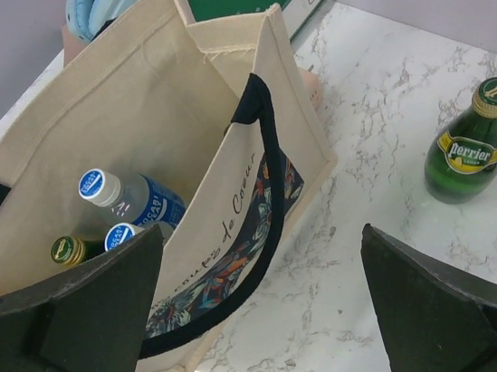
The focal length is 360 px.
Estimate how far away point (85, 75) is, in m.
0.307
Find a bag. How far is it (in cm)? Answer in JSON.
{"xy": [147, 100], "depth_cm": 35.3}
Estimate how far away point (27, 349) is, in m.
0.066
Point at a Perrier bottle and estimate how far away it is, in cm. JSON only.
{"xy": [464, 157], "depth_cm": 31.4}
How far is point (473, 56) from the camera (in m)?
0.471
